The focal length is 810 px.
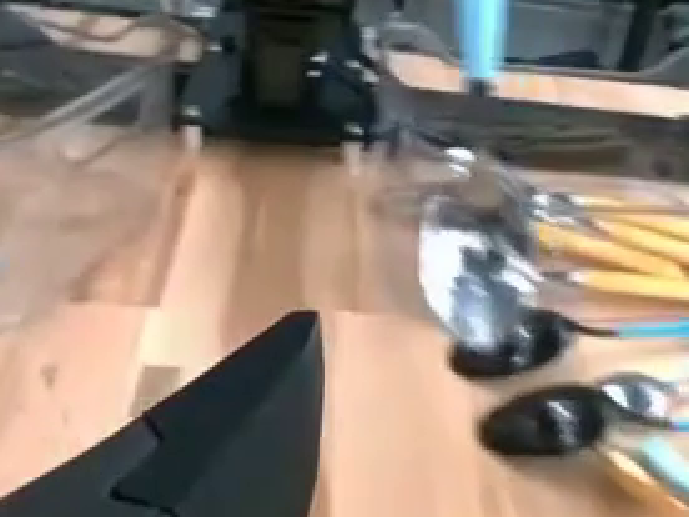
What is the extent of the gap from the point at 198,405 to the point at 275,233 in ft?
1.326

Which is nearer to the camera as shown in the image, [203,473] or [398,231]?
[203,473]

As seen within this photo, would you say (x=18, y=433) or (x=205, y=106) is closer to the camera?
(x=18, y=433)

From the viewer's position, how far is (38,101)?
0.545 m

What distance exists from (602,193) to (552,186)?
36 mm

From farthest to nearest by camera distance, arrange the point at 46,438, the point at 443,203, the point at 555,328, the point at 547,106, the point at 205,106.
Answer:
the point at 547,106, the point at 205,106, the point at 443,203, the point at 555,328, the point at 46,438

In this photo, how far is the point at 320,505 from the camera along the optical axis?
336 mm

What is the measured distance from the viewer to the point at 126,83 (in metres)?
0.393

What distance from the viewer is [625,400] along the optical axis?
0.379m

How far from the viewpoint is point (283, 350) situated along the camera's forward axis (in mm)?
92

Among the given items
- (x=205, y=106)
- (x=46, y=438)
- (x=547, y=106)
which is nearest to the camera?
(x=46, y=438)

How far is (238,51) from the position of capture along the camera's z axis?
608 millimetres

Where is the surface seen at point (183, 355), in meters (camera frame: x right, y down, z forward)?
(-0.073, 0.045, 0.396)

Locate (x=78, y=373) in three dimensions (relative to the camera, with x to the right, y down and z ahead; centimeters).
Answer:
(-11.6, 5.0, 38.1)

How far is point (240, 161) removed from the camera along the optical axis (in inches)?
21.20

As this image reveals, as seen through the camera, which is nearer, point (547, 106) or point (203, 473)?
point (203, 473)

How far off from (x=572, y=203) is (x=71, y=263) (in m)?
0.306

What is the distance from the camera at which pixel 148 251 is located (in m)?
0.454

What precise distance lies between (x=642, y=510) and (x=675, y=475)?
22mm

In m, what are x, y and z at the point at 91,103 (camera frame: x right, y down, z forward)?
(-0.110, -0.069, 0.369)

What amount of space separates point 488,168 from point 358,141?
9.2 centimetres

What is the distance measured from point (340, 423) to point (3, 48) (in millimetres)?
336

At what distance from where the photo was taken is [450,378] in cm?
39.8
